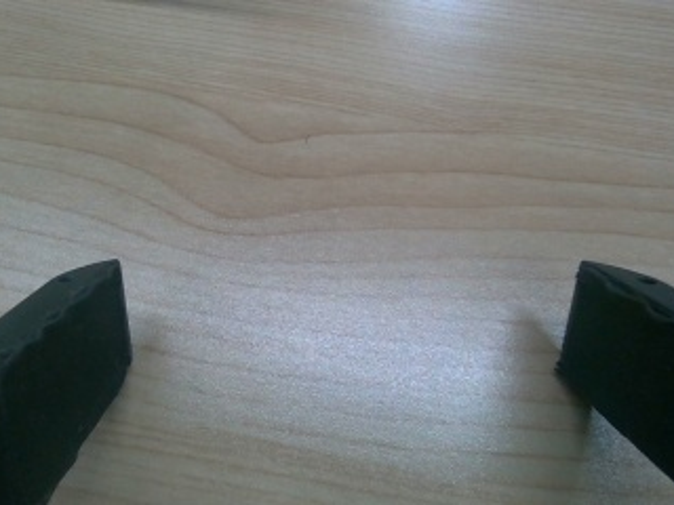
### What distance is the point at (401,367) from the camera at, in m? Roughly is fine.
0.10 m

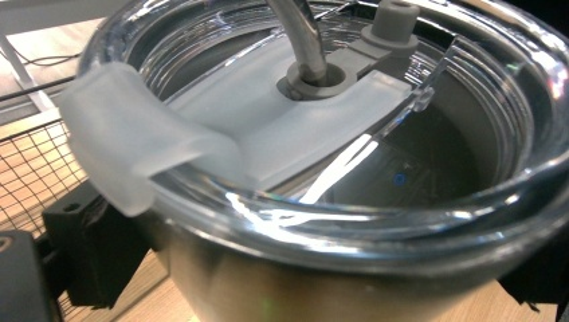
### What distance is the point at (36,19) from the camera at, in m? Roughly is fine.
1.35 m

